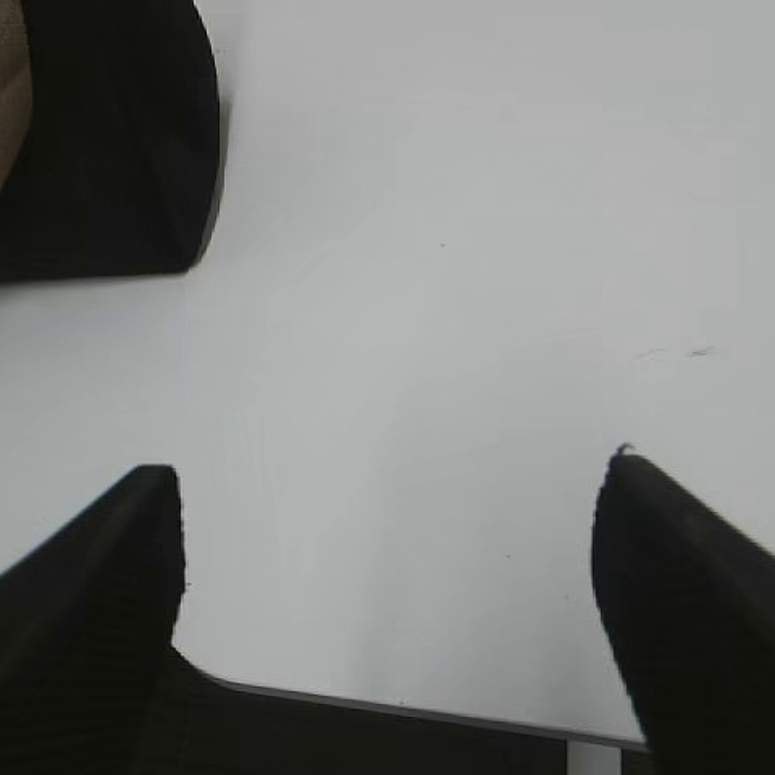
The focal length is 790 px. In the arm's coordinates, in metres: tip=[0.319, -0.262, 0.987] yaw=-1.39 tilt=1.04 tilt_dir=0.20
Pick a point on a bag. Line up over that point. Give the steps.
Bag: at (89, 146)
Spot straight below the gripper: (405, 760)
Offset right in the picture ~ -0.134 m
Offset up in the picture ~ 0.235 m
Picture right, in the arm's axes = (cos(yaw), sin(yaw)) = (cos(-1.39), sin(-1.39)) = (0.180, -0.984)
Picture up, in the arm's axes = (-sin(yaw), cos(yaw)) = (0.984, 0.180)
Move = offset right * picture right + offset up * picture up = -0.134 * (0.180, -0.984) + 0.235 * (0.984, 0.180) = (0.207, 0.174) m
New position = tip + move = (0.319, -0.262) + (0.207, 0.174) = (0.526, -0.088) m
Length of the move = sqrt(0.207**2 + 0.174**2) = 0.270 m
Lined up before moving (within 0.02 m)? 0.270 >= 0.02, so no
